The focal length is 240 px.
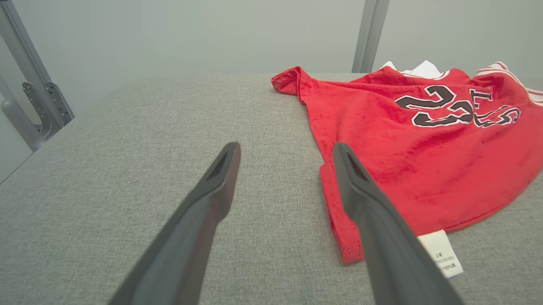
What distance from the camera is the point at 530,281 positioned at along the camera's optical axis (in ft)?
0.53

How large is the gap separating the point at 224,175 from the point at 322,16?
0.72 metres

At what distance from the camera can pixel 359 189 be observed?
0.08 m

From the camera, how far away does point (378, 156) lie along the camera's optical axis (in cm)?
23.3

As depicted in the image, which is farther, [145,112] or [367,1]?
[367,1]

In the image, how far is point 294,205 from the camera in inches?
8.22

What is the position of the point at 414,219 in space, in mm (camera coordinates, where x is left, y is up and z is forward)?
(-116, -55, 187)

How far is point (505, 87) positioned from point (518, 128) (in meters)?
0.08

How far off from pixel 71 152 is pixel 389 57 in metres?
0.84

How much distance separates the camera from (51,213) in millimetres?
211

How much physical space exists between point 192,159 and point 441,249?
238mm

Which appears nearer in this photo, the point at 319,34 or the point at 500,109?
the point at 500,109

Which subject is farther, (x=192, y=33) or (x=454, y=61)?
(x=454, y=61)

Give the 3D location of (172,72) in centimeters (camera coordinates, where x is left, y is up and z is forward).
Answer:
(31.9, 26.2, 74.6)

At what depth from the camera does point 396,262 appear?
5.9 centimetres

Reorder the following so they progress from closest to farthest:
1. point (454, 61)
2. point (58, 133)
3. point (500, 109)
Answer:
point (500, 109) < point (58, 133) < point (454, 61)

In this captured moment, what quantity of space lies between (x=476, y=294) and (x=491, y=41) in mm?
937

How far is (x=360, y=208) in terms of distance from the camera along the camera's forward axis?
0.08m

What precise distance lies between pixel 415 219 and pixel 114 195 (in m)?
0.27

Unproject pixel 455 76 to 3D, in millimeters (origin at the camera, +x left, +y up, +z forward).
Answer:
(-345, 141, 406)

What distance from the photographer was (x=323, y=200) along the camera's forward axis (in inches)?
8.37

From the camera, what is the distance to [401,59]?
743mm

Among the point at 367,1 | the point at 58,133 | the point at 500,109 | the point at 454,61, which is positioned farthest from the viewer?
the point at 454,61
